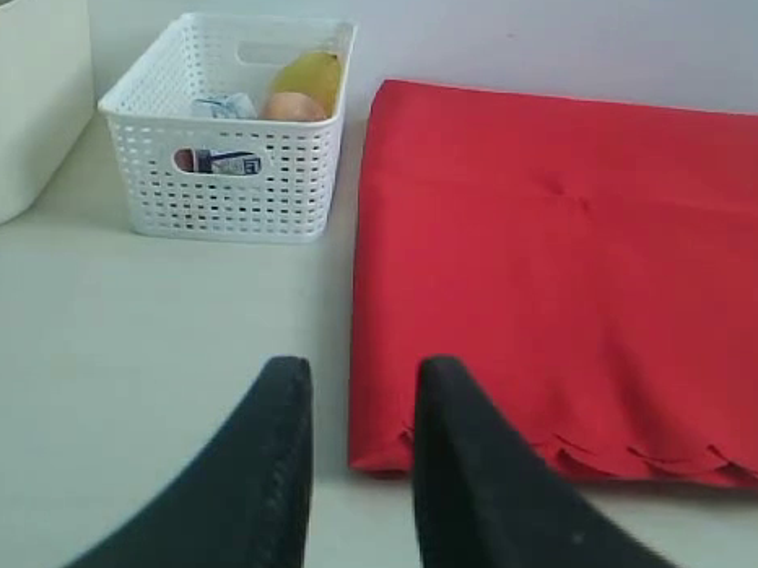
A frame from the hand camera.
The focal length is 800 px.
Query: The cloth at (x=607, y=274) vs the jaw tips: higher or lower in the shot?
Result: Higher
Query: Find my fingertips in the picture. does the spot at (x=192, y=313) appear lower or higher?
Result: Higher
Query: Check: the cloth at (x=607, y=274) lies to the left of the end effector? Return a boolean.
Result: False
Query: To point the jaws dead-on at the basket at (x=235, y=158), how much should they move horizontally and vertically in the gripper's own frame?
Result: Left: 7.3 cm / down: 7.8 cm
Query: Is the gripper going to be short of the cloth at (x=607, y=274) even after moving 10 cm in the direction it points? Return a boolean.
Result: True
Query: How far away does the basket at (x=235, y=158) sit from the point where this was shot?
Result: 48.7 cm
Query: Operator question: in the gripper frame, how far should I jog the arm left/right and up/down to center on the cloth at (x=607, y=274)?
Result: Right: 15.1 cm / down: 14.0 cm
